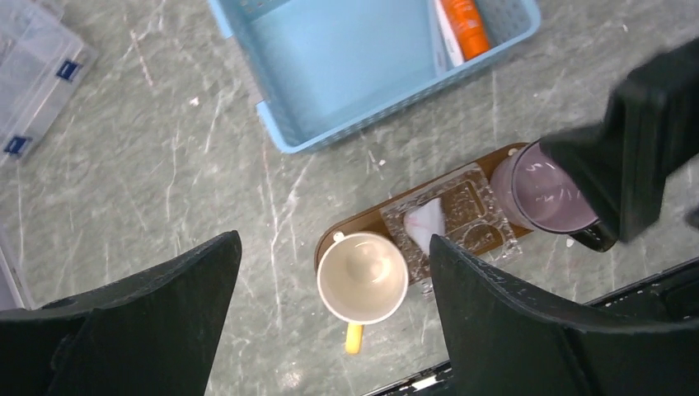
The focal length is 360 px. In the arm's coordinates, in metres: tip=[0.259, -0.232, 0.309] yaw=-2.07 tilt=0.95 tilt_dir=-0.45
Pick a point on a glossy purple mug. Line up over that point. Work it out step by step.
Glossy purple mug: pixel (542, 202)
Where the gripper would land: (352, 231)
Error right in the image ~ 0.206 m
Error up in the image ~ 0.033 m
Image right, in the arm's axes = (cos(yaw), sin(yaw)) = (cos(-2.07), sin(-2.07)) = (-0.479, -0.878)
Image up, in the arm's axes = (-sin(yaw), cos(yaw)) = (0.878, -0.479)
Move = error right * image right + error up * image up = 0.206 * (-0.479, -0.878) + 0.033 * (0.878, -0.479) = (-0.070, -0.197) m
Goal = tip + move = (0.259, -0.232) + (-0.070, -0.197) = (0.189, -0.429) m
Length of the move = sqrt((-0.070)**2 + (-0.197)**2) = 0.209 m
Lined up before moving (within 0.02 m)? 0.209 >= 0.02, so no
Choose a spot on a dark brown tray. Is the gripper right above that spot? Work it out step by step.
Dark brown tray: pixel (365, 222)
Where the gripper would land: (352, 231)
Error right in the image ~ 0.010 m
Error up in the image ~ 0.009 m
Image right, in the arm's axes = (cos(yaw), sin(yaw)) = (cos(-2.07), sin(-2.07)) = (-0.479, -0.878)
Image up, in the arm's axes = (-sin(yaw), cos(yaw)) = (0.878, -0.479)
Move = error right * image right + error up * image up = 0.010 * (-0.479, -0.878) + 0.009 * (0.878, -0.479) = (0.003, -0.013) m
Goal = tip + move = (0.259, -0.232) + (0.003, -0.013) = (0.262, -0.245) m
Length of the move = sqrt(0.003**2 + (-0.013)**2) = 0.013 m
Lined up (within 0.02 m)? 0.013 < 0.02, so yes
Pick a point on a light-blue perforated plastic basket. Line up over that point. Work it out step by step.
Light-blue perforated plastic basket: pixel (338, 53)
Where the gripper would land: (352, 231)
Error right in the image ~ -0.027 m
Error up in the image ~ 0.221 m
Image right, in the arm's axes = (cos(yaw), sin(yaw)) = (cos(-2.07), sin(-2.07)) = (-0.479, -0.878)
Image up, in the arm's axes = (-sin(yaw), cos(yaw)) = (0.878, -0.479)
Move = error right * image right + error up * image up = -0.027 * (-0.479, -0.878) + 0.221 * (0.878, -0.479) = (0.207, -0.082) m
Goal = tip + move = (0.259, -0.232) + (0.207, -0.082) = (0.466, -0.314) m
Length of the move = sqrt(0.207**2 + (-0.082)**2) = 0.223 m
Lined up before moving (within 0.02 m)? 0.223 >= 0.02, so no
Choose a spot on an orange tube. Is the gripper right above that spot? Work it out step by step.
Orange tube: pixel (469, 45)
Where the gripper would land: (352, 231)
Error right in the image ~ 0.128 m
Error up in the image ~ 0.213 m
Image right, in the arm's axes = (cos(yaw), sin(yaw)) = (cos(-2.07), sin(-2.07)) = (-0.479, -0.878)
Image up, in the arm's axes = (-sin(yaw), cos(yaw)) = (0.878, -0.479)
Move = error right * image right + error up * image up = 0.128 * (-0.479, -0.878) + 0.213 * (0.878, -0.479) = (0.126, -0.214) m
Goal = tip + move = (0.259, -0.232) + (0.126, -0.214) = (0.385, -0.446) m
Length of the move = sqrt(0.126**2 + (-0.214)**2) = 0.248 m
Lined up (within 0.02 m)? 0.248 >= 0.02, so no
